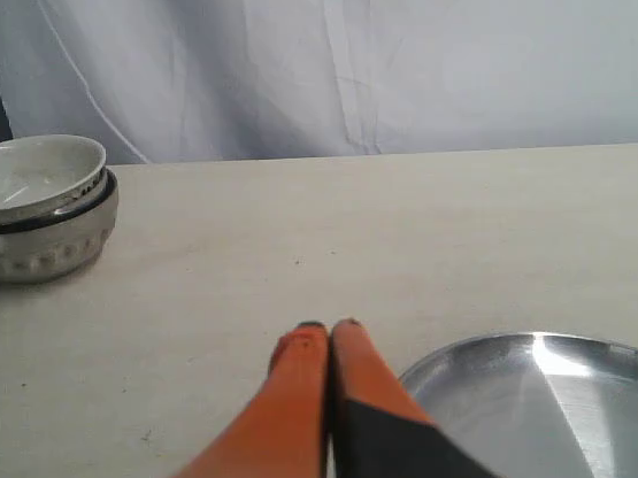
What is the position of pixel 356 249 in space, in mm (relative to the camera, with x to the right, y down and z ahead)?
(35, 10, 514)

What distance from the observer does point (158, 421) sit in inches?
13.71

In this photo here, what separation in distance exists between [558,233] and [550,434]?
9.96 inches

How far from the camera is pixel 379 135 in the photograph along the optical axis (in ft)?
2.48

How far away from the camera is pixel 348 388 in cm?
8.9

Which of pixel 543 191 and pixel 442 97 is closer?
pixel 543 191

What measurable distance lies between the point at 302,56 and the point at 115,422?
489mm

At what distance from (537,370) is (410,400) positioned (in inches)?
12.86

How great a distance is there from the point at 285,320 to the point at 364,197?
0.22 meters

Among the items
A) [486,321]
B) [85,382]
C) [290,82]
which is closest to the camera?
[85,382]

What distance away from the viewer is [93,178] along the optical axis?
17.32 inches

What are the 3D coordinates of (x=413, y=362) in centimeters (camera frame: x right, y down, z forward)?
(6.5, 8.5, 39.4)

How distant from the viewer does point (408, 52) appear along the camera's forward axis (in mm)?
702

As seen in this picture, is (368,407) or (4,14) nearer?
(368,407)

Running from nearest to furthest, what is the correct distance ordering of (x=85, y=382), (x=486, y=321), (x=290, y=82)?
1. (x=85, y=382)
2. (x=486, y=321)
3. (x=290, y=82)

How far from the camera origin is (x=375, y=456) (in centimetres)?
7.0

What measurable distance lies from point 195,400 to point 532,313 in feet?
0.85

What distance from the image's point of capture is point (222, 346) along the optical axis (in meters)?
0.40

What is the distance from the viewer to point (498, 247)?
522 mm

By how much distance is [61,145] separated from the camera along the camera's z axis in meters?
0.49

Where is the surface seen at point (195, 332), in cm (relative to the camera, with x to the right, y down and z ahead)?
(-8.9, 6.8, 41.5)

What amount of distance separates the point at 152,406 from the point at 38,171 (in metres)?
0.25

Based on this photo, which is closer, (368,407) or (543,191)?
(368,407)
